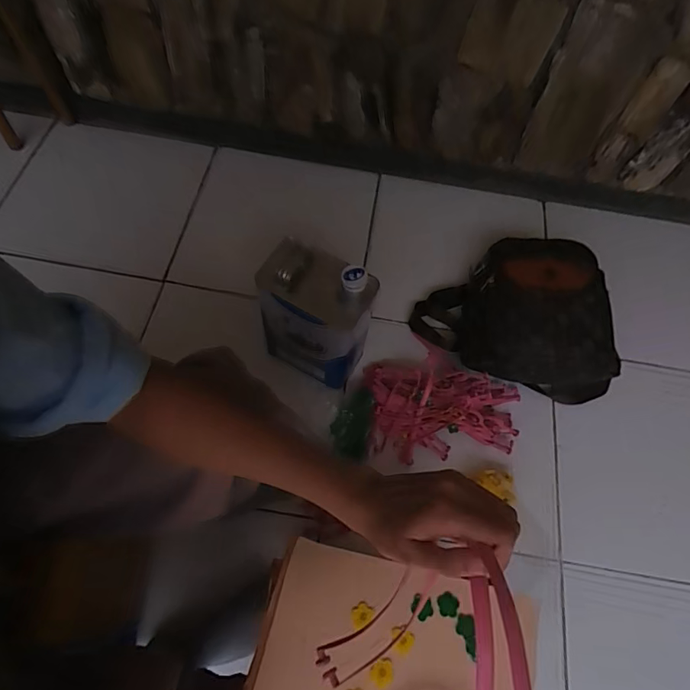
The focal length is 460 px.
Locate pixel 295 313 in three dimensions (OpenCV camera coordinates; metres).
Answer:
(-0.072, -0.046, 0.666)

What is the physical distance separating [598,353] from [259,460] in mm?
638

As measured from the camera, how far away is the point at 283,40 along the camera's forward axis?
0.855 m

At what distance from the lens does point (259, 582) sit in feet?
2.270

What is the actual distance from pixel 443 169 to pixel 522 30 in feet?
0.968

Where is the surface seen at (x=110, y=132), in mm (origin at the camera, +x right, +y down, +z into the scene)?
(-535, -485, 1051)

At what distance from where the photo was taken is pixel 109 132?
41.34 inches

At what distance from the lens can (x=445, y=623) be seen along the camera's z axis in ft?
1.599

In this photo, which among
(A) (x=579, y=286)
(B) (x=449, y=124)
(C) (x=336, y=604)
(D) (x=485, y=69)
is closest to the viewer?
(C) (x=336, y=604)

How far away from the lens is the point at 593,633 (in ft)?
2.418

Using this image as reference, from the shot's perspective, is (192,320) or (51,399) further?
(192,320)

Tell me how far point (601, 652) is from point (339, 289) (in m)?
0.703

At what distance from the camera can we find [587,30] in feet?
2.558

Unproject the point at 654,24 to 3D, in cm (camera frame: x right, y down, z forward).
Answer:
(50.7, -52.6, 75.5)

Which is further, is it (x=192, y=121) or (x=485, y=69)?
(x=192, y=121)

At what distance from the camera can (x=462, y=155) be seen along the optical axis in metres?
1.018

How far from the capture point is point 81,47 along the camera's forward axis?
2.994 ft

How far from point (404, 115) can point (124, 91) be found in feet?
1.955

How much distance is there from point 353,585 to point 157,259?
1053mm

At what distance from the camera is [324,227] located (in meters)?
1.202

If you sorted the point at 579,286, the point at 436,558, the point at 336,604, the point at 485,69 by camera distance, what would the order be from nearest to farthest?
the point at 436,558 < the point at 336,604 < the point at 579,286 < the point at 485,69

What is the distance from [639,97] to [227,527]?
3.440ft

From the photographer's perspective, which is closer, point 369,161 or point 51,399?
point 51,399
